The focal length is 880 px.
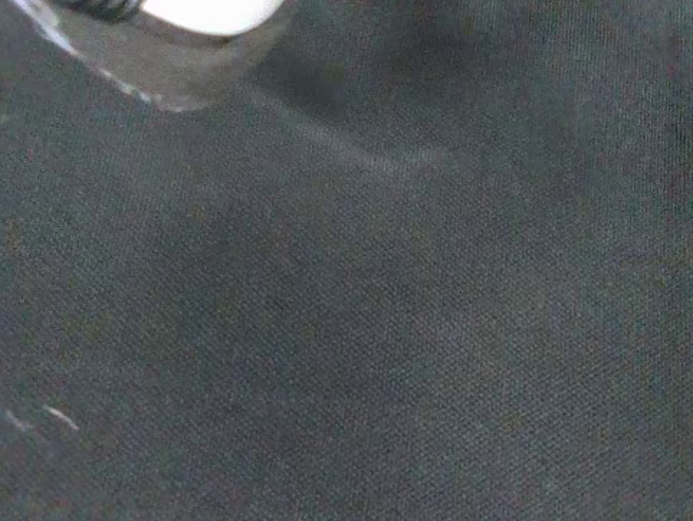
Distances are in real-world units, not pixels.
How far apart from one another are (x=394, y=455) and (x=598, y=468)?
33 mm

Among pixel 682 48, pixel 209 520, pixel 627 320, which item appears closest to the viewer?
pixel 209 520

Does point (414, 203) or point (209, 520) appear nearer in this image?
point (209, 520)

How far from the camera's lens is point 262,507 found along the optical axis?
0.13 m

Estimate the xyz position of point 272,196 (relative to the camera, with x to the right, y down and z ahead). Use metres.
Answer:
(-0.013, -0.011, 0.149)

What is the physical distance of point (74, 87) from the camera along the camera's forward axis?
0.492ft

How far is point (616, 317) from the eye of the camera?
0.499 ft

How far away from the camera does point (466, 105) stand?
0.16 meters

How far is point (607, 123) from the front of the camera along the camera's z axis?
0.16 meters

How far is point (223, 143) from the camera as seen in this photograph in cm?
15.1

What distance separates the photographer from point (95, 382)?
5.32 inches

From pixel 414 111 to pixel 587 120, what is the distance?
33 mm

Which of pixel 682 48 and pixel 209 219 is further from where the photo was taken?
pixel 682 48

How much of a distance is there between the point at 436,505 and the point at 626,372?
40 mm

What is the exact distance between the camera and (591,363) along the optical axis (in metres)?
0.15

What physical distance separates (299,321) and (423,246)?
2.5cm

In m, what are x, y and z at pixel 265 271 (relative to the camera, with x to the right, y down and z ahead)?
(-0.013, 0.002, 0.145)

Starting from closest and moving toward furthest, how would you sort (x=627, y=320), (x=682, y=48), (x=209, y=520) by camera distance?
1. (x=209, y=520)
2. (x=627, y=320)
3. (x=682, y=48)

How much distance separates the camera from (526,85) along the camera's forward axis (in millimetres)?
164

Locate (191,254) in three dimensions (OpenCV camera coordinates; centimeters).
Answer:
(-2.5, -0.1, 14.4)

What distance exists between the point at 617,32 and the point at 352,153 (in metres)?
0.06
